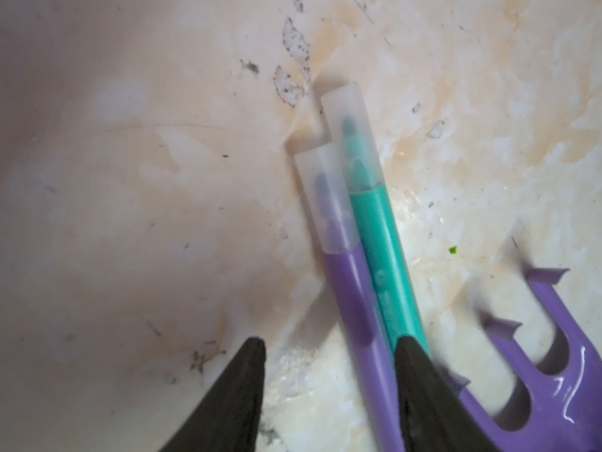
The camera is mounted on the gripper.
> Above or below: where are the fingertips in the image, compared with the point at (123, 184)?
Below.
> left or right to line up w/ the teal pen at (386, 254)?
Right.
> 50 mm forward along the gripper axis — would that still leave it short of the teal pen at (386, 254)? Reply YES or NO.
NO.
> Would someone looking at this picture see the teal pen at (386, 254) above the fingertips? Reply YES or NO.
YES.
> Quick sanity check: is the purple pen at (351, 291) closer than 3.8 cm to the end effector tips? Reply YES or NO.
YES.
